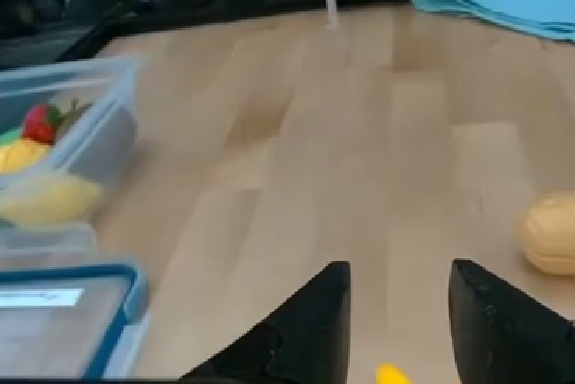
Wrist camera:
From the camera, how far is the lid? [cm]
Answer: 29.3
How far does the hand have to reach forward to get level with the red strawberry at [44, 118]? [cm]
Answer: 29.8
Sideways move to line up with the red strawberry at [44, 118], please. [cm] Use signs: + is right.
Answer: -26.1
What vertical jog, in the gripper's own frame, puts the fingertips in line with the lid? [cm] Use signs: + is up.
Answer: -11.4
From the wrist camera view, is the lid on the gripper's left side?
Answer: yes
